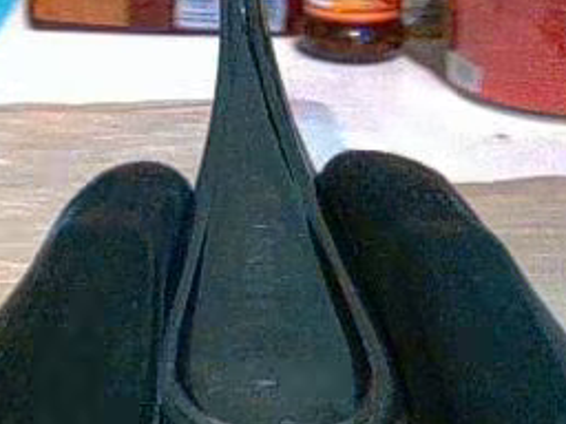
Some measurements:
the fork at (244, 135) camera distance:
0.108 metres
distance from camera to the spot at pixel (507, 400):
0.066 metres
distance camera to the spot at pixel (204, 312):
0.083 metres
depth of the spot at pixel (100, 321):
0.070 metres
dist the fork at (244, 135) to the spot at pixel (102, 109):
0.310 metres
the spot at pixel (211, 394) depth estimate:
0.075 metres
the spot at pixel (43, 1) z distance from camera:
0.511 metres
